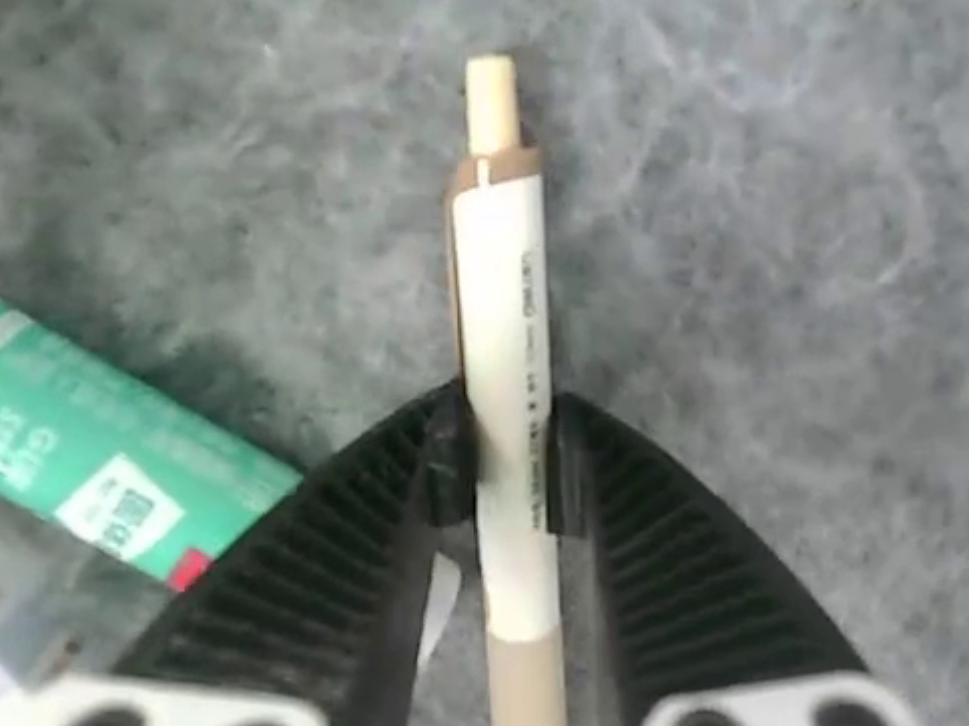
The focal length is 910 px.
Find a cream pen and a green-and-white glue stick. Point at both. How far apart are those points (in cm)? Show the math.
Cream pen: pixel (506, 349), depth ≈ 12.3 cm
Green-and-white glue stick: pixel (81, 432), depth ≈ 12.6 cm
Offset across the image ≈ 6.0 cm
Depth offset = 12.6 - 12.3 = 0.3 cm
Straight-line distance = √(offset across the image² + depth offset²) = √(6.0² + 0.3²) = 6.0 cm
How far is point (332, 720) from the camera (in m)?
0.078
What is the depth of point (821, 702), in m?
0.076
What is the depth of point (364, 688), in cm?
8.4
